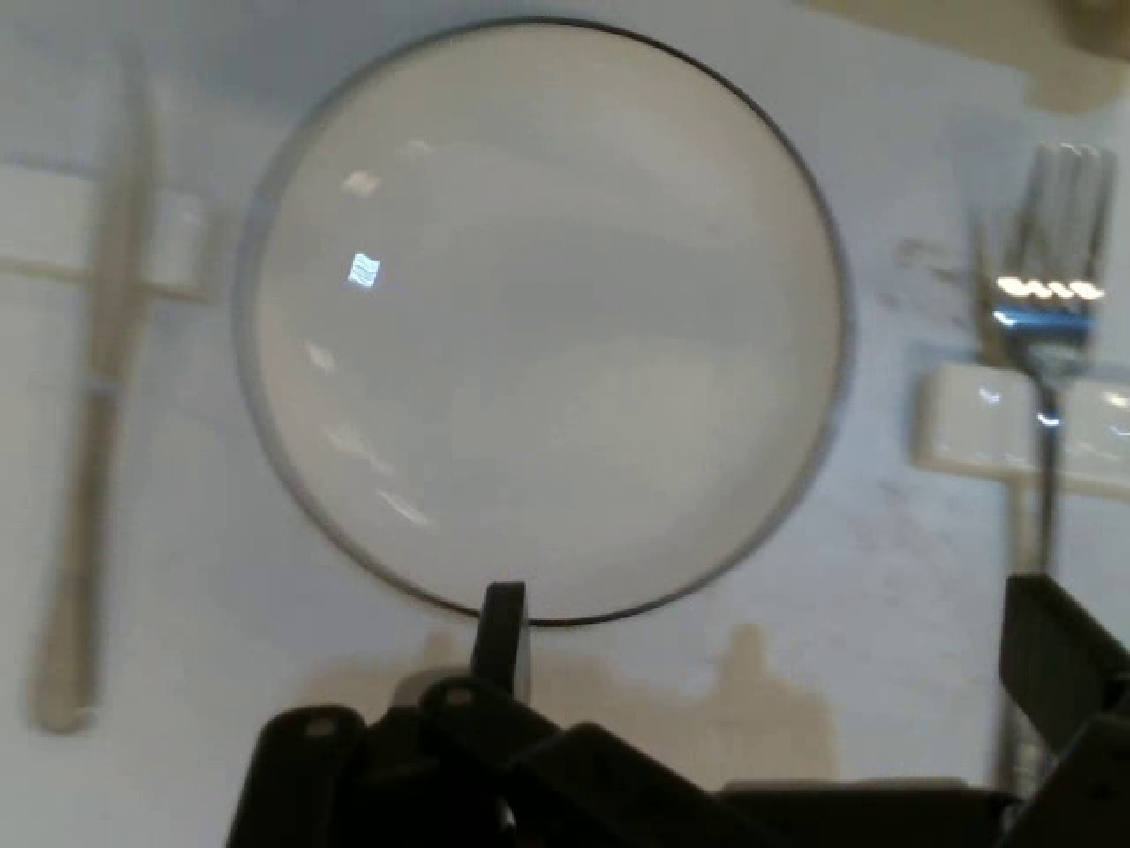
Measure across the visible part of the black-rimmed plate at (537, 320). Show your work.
True span: about 19.6 cm
Edges: (239, 267), (844, 374)
Span in pixels = sqrt((844 - 239)^2 + (374 - 267)^2) = 614 px
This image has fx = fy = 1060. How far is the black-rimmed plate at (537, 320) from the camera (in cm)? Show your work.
Distance from the camera = focal length * true span / span in pixels = 1060 * 19.6 / 614 = 33.8 cm
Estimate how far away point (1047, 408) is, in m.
0.328
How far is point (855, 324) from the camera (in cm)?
34.5
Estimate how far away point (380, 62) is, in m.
0.356
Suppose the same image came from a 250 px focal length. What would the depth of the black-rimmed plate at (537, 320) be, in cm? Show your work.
Distance from the camera = focal length * true span / span in pixels = 250 * 19.6 / 614 = 8.0 cm
